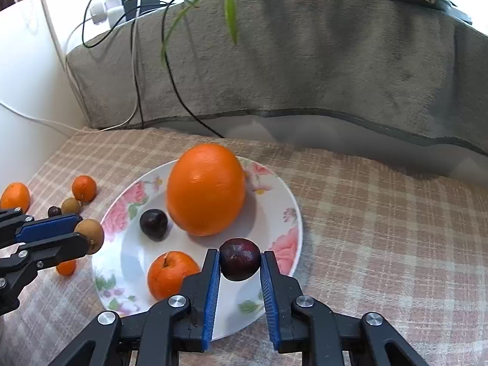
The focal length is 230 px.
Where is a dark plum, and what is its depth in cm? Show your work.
Position in the image: (154, 223)
Edges: (154, 208), (154, 241)
Size in the image = 241 - 208 = 33 px
Actual size ≈ 3.0 cm
Distance = focal length · actual size / size in the image = 230 · 3.0 / 33 = 20.9 cm
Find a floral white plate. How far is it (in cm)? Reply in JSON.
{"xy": [131, 292], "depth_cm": 15.6}
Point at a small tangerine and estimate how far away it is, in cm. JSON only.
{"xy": [170, 274], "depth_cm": 14.2}
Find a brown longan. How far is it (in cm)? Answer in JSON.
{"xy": [91, 235], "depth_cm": 13.6}
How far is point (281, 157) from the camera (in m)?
0.267
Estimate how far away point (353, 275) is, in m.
0.159
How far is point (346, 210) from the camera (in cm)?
20.2
